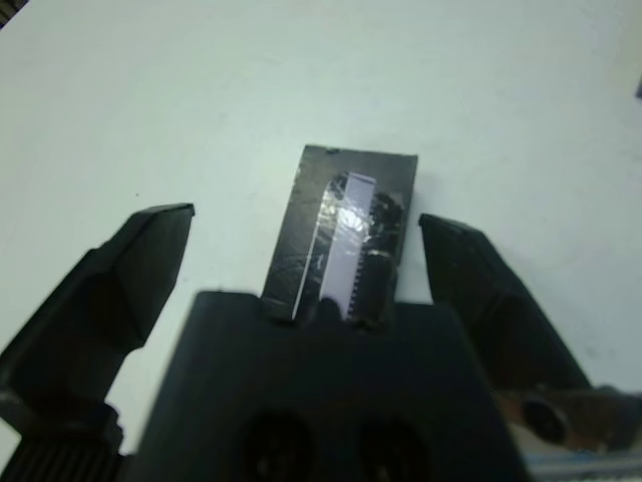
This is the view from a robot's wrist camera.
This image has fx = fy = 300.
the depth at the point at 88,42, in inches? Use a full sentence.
The z-distance from the camera to the point at 88,42 is 10.7 inches.
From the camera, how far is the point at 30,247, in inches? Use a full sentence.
The point at 30,247 sits 8.3 inches from the camera.
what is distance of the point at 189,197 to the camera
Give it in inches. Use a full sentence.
The z-distance from the camera to the point at 189,197 is 7.6 inches.
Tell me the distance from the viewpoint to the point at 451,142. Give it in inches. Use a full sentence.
The picture puts the point at 451,142 at a depth of 6.4 inches.
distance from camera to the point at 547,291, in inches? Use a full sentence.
The scene depth at the point at 547,291 is 5.1 inches.
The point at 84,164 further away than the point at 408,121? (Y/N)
Y
